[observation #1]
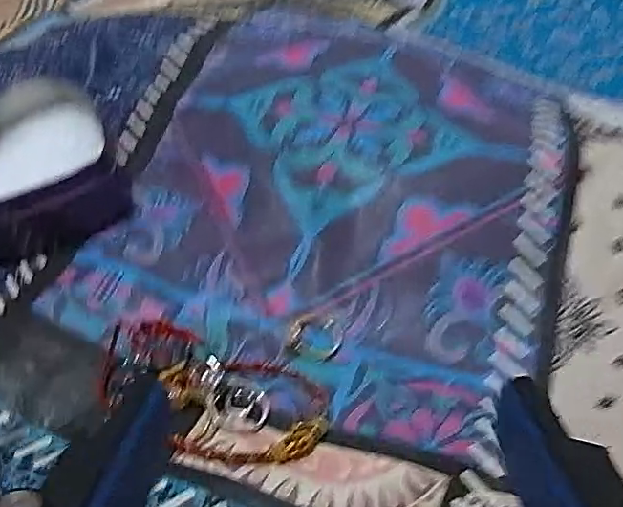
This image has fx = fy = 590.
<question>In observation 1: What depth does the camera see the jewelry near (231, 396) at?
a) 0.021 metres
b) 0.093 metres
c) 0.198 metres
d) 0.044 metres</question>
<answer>c</answer>
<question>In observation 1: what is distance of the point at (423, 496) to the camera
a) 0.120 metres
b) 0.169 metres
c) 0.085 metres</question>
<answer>b</answer>
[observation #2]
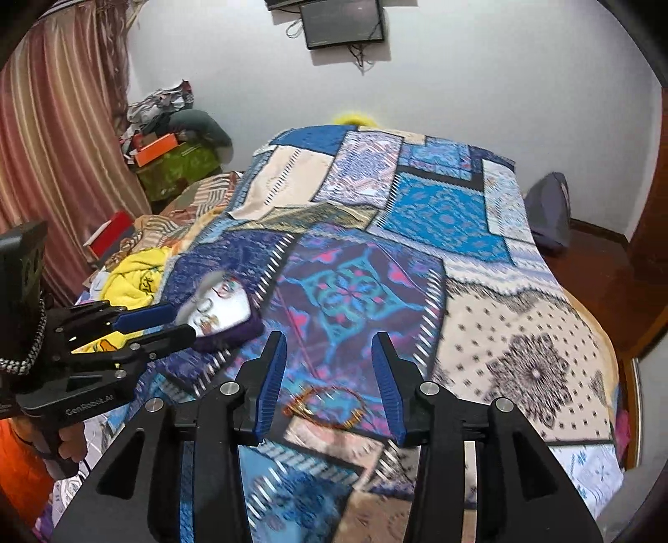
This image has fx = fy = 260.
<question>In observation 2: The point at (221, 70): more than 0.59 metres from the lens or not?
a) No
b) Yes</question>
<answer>b</answer>
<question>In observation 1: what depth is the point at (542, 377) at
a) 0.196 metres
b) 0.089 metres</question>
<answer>a</answer>
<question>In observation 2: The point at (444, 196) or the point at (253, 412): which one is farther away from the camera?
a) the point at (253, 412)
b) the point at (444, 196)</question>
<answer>b</answer>
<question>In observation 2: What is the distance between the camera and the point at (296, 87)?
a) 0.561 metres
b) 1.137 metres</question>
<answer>b</answer>
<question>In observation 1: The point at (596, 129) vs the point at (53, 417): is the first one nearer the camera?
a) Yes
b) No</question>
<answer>b</answer>
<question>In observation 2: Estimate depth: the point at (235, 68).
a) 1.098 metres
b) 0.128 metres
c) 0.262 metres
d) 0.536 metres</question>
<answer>a</answer>
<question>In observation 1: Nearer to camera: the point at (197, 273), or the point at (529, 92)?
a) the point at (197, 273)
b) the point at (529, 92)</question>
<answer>a</answer>
